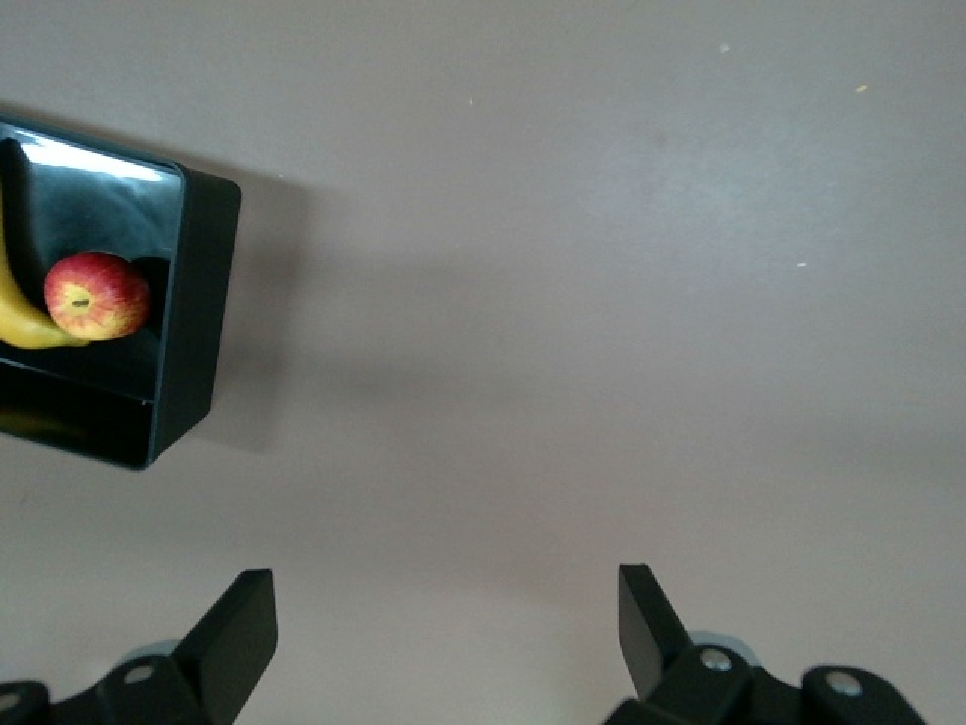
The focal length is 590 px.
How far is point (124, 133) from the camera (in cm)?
49.7
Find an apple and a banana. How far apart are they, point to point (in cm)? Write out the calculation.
Apple: pixel (95, 293), depth ~ 46.4 cm
Banana: pixel (27, 328), depth ~ 49.8 cm
Offset in the image plane ~ 8.6 cm
Depth offset = 49.8 - 46.4 = 3.4 cm
Distance = sqrt(offset in the image plane**2 + depth offset**2) = sqrt(8.6**2 + 3.4**2) = 9.2 cm
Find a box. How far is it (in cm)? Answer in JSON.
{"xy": [112, 401], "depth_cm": 54.4}
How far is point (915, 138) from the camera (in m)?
0.444
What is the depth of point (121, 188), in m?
0.498
